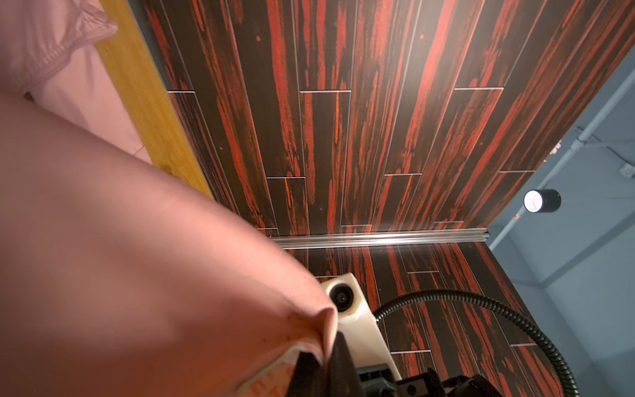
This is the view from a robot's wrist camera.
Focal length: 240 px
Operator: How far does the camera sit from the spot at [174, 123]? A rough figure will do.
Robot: 52 centimetres
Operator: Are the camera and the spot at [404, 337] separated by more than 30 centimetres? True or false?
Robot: true
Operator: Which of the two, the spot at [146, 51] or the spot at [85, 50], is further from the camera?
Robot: the spot at [146, 51]
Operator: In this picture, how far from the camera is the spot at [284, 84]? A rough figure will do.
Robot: 52 centimetres
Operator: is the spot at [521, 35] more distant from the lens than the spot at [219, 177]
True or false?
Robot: false
